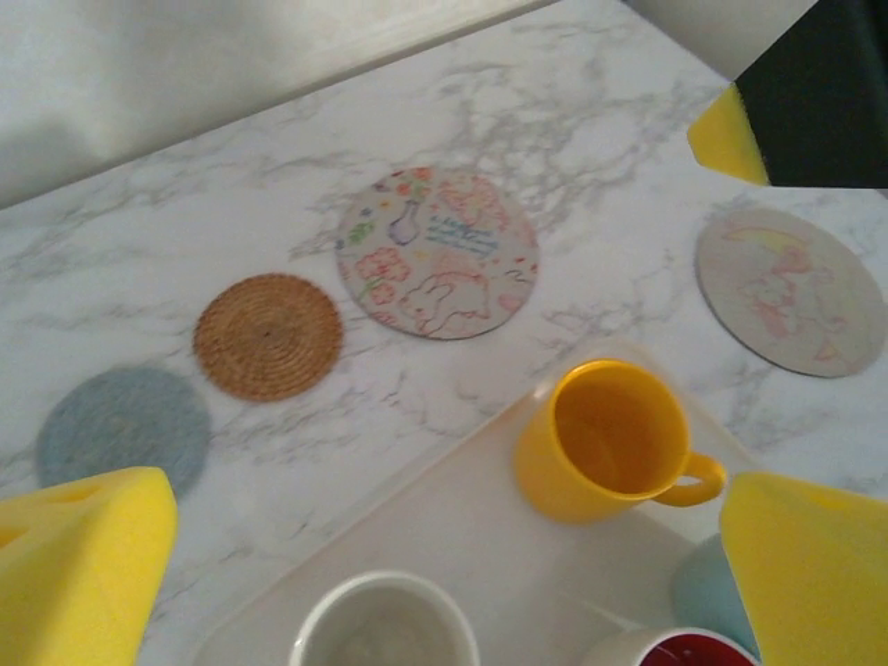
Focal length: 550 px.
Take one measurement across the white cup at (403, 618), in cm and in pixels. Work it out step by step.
True span ≈ 7.0 cm
Edges: (305, 618), (465, 618)
Span in pixels = 465 − 305 = 160 px
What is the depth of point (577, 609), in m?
0.341
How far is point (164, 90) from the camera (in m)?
0.462
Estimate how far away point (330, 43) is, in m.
0.534
